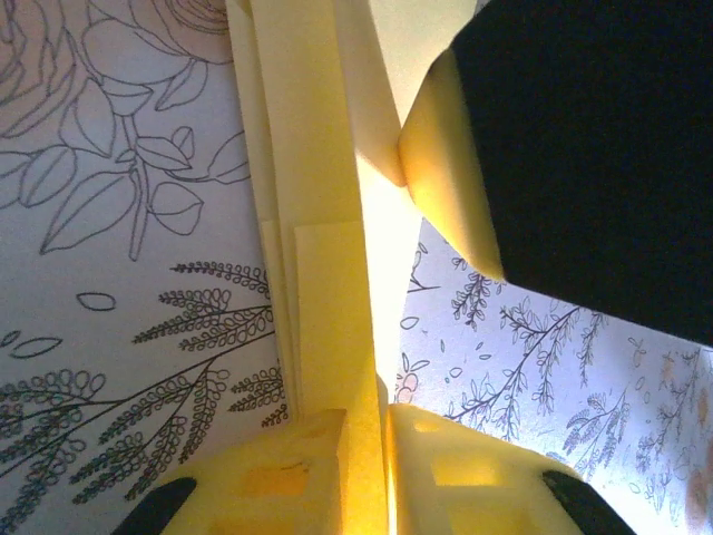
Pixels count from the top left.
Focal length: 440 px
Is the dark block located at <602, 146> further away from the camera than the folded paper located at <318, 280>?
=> nope
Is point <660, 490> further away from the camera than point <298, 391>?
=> yep
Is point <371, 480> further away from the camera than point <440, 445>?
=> yep
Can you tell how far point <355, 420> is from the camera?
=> I'd say 9.3 cm.
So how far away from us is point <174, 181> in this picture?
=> Estimated at 7.8 cm.
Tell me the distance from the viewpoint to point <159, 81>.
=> Somewhere near 7.7 cm.
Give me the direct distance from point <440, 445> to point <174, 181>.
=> 6.6 cm
